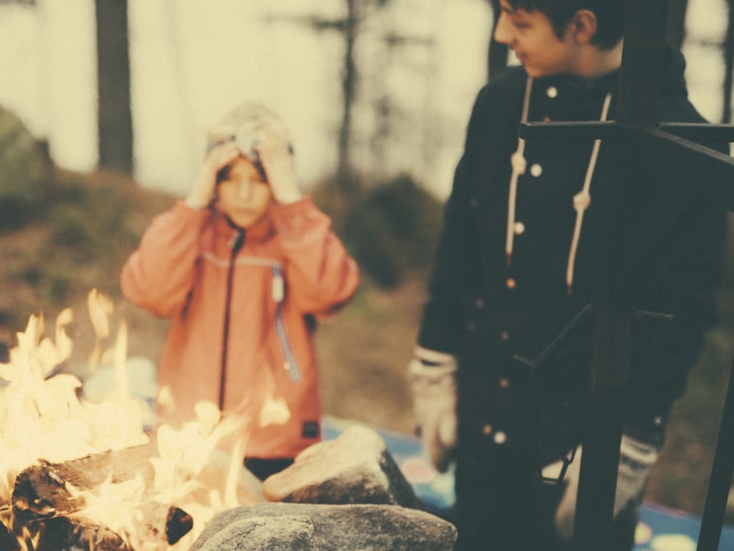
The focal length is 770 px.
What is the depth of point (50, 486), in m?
2.260
